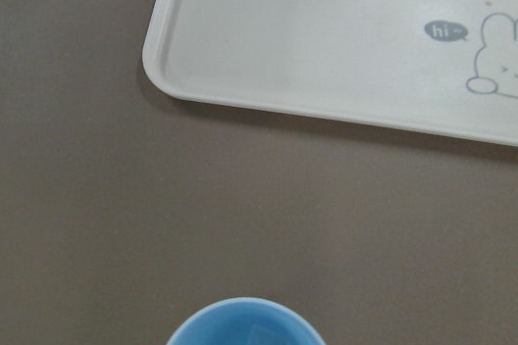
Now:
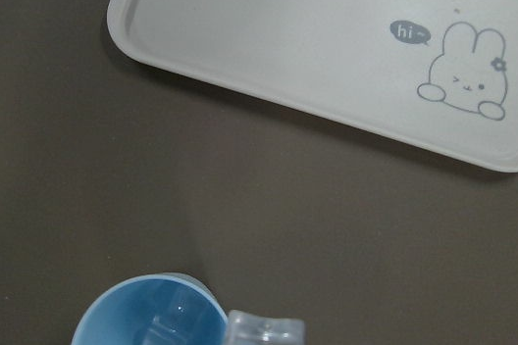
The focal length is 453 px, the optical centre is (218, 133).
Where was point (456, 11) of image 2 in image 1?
[488, 4]
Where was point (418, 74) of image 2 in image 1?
[464, 70]
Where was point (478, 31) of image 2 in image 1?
[515, 19]
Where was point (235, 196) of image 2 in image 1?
[298, 219]
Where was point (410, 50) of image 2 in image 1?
[450, 47]
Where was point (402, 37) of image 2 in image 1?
[439, 37]
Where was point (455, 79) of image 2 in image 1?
[504, 69]
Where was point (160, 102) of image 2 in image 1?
[205, 135]
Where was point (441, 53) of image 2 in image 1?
[483, 45]
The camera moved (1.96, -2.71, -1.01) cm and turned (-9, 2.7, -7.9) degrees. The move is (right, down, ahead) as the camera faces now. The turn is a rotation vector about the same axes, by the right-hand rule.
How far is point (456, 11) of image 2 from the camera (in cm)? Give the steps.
In image 1: (488, 4)
Lens distortion: small
Without the rotation = (488, 4) rotated by (9, -2.7, 7.9) degrees = (493, -33)
Disparity in y = -33 − 11 = -44 px
Pixels from centre = -33 − 133 = -166 px
Depth = (focal length × move down − pixels from centre × move ahead) / disparity = (453 × (-2.71) − (-166) × (-1.01)) / (-44) = (-1227.63 − 167.66) / (-44) = -1395.29 / (-44) = 31.7 cm
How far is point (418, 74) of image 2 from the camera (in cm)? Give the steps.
In image 1: (464, 70)
Lens distortion: small
Without the rotation = (464, 70) rotated by (9, -2.7, 7.9) degrees = (455, 32)
Disparity in y = 32 − 74 = -42 px
Pixels from centre = 32 − 133 = -101 px
Depth = (focal length × move down − pixels from centre × move ahead) / disparity = (453 × (-2.71) − (-101) × (-1.01)) / (-42) = (-1227.63 − 102.01) / (-42) = -1329.64 / (-42) = 31.7 cm
